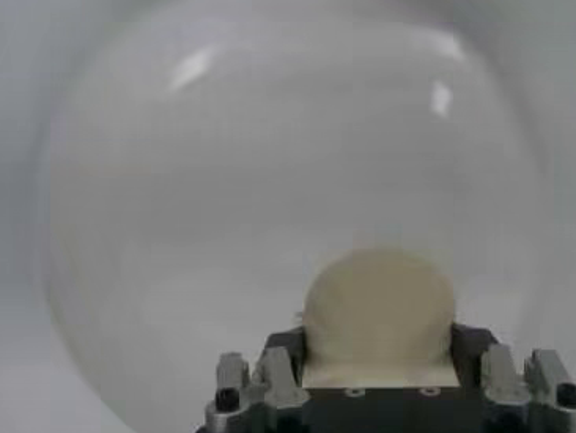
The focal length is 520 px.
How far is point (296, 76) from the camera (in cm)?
33.1
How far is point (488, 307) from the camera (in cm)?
36.3
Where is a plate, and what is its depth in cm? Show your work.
Location: (166, 205)
Opposite edges: (51, 267), (509, 113)
Apparent size = sqrt((509 - 51)**2 + (267 - 113)**2) = 483 px
Real size ~ 30.4 cm
Distance = focal length * real size / apparent size = 520 * 30.4 / 483 = 32.7 cm
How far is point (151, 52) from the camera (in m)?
0.304
